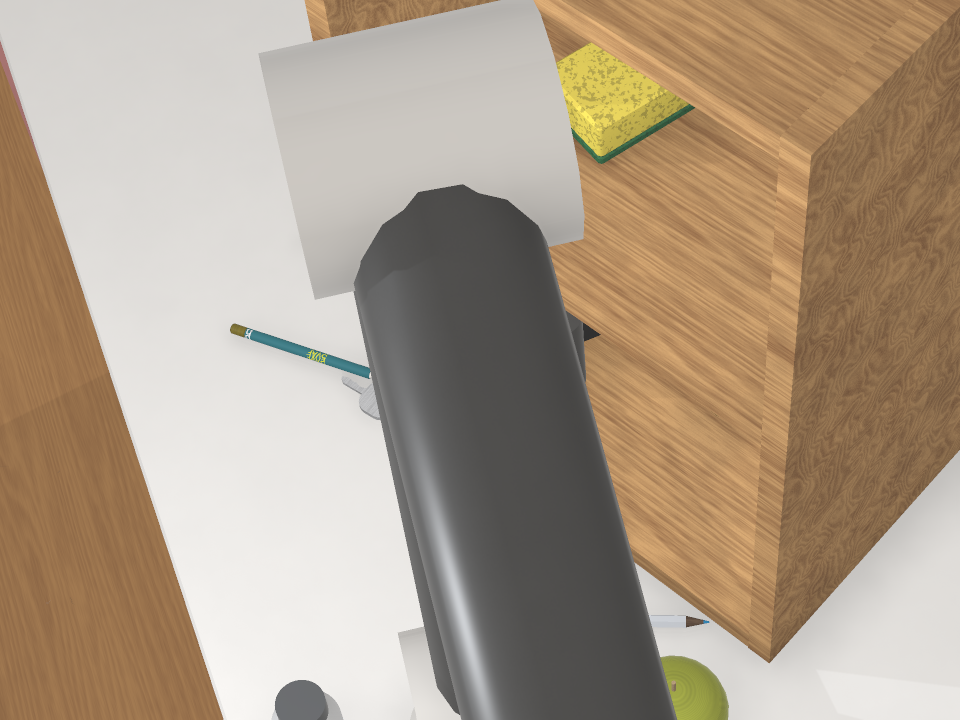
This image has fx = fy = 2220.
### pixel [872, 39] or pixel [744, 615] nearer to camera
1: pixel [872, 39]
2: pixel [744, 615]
1

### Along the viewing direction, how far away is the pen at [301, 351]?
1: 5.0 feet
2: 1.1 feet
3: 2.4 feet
1

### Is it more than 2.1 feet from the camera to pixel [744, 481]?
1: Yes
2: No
1

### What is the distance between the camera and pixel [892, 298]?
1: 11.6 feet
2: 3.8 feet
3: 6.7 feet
2

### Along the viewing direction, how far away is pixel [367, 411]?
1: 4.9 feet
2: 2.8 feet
1

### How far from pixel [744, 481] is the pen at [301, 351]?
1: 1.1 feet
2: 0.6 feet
1

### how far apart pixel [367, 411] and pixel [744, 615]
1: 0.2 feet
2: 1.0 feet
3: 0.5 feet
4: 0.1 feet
2

